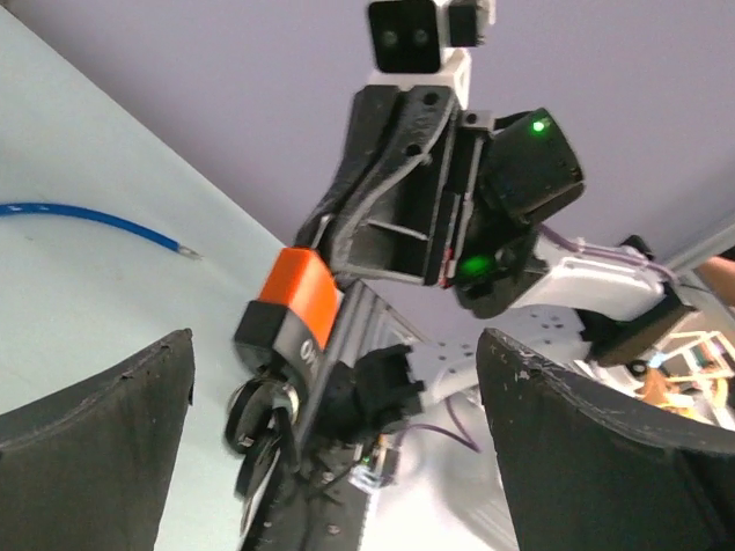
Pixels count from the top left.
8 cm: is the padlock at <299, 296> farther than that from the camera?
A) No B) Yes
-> B)
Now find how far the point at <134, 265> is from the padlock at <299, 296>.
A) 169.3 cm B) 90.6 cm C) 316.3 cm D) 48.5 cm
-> D)
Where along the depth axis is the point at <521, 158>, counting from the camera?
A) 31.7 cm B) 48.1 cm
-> A)
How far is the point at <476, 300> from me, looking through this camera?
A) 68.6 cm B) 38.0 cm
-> B)
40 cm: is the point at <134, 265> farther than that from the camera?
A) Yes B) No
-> A)
